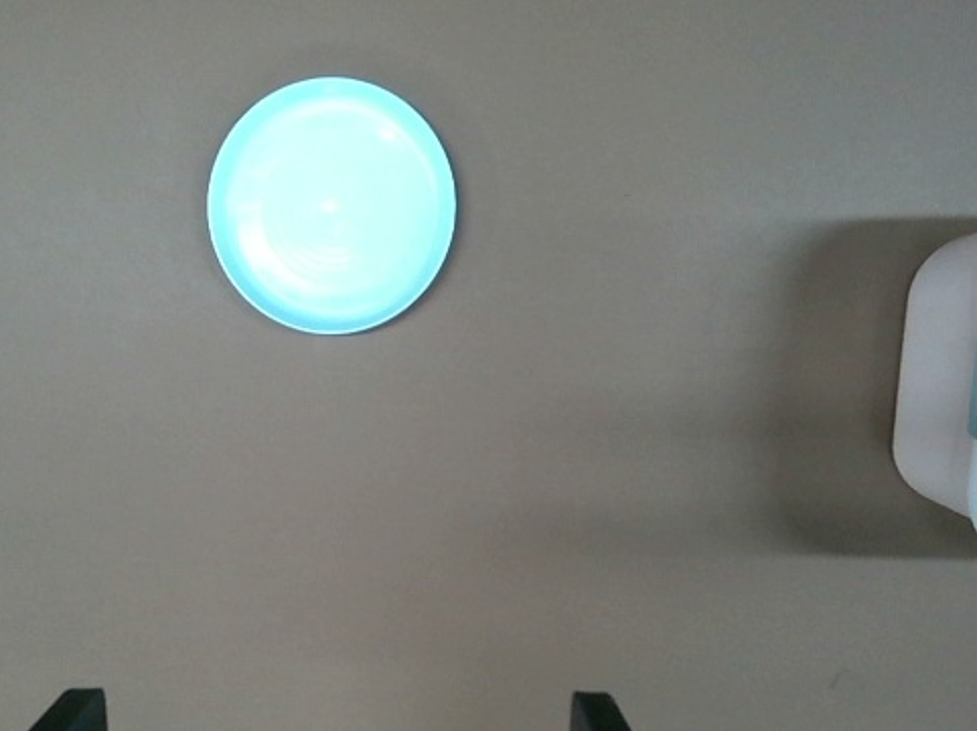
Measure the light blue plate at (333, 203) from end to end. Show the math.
Real size ≈ 18.5 cm
Opposite edges: (331, 77), (331, 333)
Size in the image = 333 − 77 = 256 px
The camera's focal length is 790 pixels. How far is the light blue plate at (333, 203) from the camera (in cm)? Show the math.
Depth = focal length × real size ÷ size in the image = 790 × 18.5 ÷ 256 = 57.1 cm
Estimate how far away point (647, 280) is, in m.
0.59
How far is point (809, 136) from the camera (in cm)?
57.1
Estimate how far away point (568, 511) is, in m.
0.62
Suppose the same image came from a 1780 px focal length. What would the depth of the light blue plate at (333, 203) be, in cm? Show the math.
Depth = focal length × real size ÷ size in the image = 1780 × 18.5 ÷ 256 = 128.6 cm
